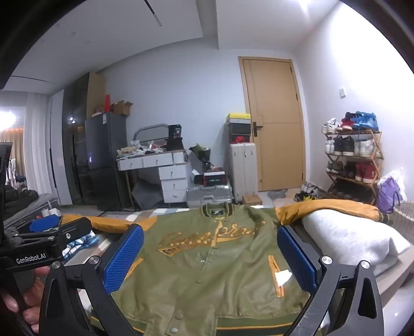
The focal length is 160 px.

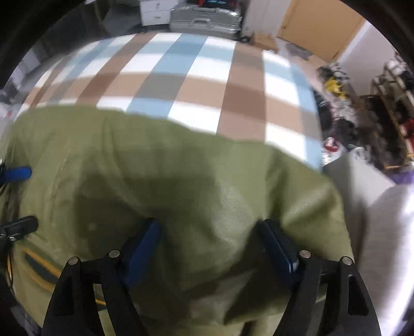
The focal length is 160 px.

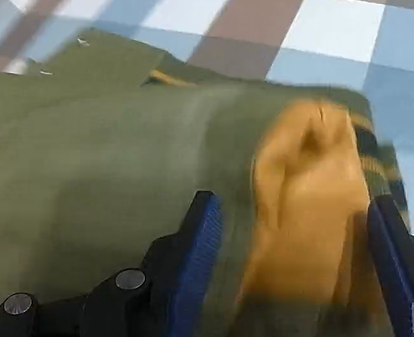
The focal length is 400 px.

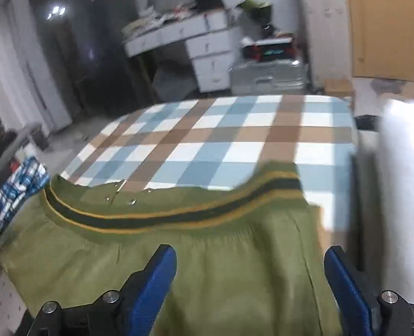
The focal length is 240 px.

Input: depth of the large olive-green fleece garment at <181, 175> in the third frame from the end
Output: 0.12 m
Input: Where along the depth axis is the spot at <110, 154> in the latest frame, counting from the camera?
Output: 0.57 m
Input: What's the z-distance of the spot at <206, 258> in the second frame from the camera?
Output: 0.10 m
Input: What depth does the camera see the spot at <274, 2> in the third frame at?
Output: 0.26 m
